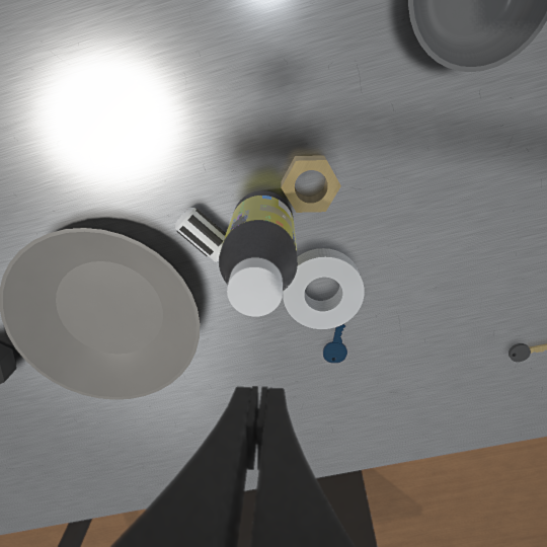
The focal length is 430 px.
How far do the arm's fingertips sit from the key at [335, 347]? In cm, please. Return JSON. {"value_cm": 26.4}
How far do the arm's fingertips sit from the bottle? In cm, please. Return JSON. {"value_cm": 11.7}
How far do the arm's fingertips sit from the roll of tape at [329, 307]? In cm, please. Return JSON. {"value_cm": 23.1}
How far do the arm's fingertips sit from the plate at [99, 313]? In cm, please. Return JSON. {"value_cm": 28.5}
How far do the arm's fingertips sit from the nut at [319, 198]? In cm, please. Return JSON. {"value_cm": 21.5}
